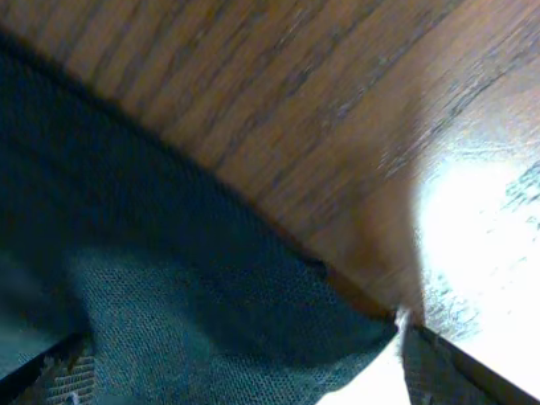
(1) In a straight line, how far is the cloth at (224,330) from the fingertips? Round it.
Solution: Distance is 1 centimeter.
